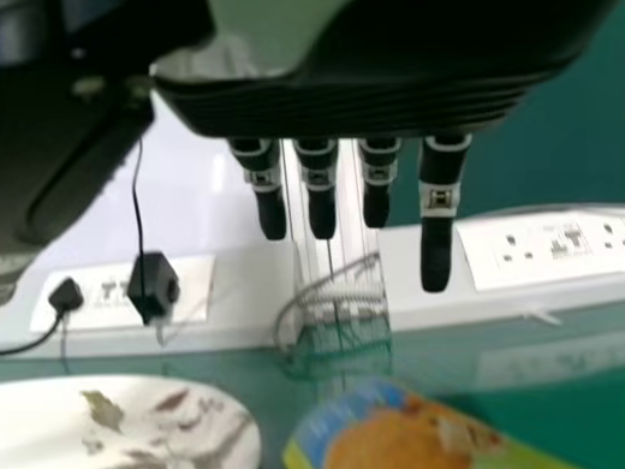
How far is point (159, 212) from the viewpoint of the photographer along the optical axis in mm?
537

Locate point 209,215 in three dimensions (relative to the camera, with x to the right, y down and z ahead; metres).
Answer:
(-0.123, -0.023, 0.535)

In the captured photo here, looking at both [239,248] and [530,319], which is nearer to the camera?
[530,319]

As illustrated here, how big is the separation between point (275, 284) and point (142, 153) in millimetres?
242

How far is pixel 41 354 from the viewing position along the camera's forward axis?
1.471ft

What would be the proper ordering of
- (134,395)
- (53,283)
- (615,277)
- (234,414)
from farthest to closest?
(53,283) > (615,277) > (134,395) > (234,414)

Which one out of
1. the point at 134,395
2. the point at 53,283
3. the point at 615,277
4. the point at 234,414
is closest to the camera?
the point at 234,414

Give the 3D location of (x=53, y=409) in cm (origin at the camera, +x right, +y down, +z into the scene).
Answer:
(-17.7, 11.6, 26.6)

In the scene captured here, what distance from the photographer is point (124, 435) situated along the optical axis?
220 mm

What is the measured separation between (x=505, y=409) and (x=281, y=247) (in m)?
0.294

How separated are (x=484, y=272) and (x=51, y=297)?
1.535 ft

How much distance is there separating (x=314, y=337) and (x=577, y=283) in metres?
0.272

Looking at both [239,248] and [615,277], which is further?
[239,248]

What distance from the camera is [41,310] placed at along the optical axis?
47.2 cm

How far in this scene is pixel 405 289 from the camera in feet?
1.401

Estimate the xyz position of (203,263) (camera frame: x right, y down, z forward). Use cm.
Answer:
(-11.9, 3.1, 48.5)

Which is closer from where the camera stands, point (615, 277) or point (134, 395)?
point (134, 395)

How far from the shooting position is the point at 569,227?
0.439 m

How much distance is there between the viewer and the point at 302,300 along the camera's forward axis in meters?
0.461

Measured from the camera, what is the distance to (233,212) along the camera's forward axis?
53.3cm

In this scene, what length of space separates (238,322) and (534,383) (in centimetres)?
27.4

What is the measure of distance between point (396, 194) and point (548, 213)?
175mm

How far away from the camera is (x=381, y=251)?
1.534ft
